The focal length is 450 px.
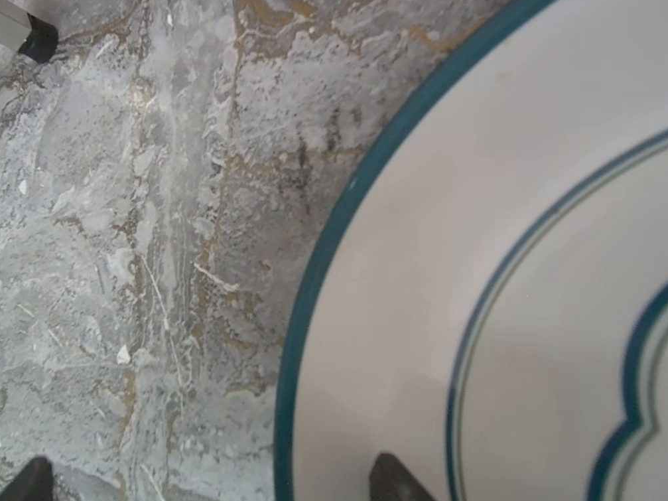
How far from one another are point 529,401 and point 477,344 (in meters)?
0.01

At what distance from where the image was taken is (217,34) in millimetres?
139

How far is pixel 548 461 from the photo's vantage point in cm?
10.1

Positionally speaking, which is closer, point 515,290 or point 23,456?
point 515,290

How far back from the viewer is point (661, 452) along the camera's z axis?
0.10 meters

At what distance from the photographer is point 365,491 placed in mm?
101

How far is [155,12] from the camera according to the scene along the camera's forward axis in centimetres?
14.6

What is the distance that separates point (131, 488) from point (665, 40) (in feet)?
0.55

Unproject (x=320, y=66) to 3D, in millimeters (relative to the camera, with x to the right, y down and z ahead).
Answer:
(-5, -49, 129)

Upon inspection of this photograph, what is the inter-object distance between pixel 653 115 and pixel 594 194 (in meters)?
0.01

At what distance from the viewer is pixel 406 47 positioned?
122mm

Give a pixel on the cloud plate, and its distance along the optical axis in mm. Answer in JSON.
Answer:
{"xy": [569, 250], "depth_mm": 99}

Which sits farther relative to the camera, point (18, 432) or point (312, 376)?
point (18, 432)

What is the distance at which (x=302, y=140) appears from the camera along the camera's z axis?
0.13m

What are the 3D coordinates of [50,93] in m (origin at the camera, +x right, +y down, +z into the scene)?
(-0.117, -0.062, 0.160)

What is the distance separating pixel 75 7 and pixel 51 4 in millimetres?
17

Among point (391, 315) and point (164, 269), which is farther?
point (164, 269)

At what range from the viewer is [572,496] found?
0.10m
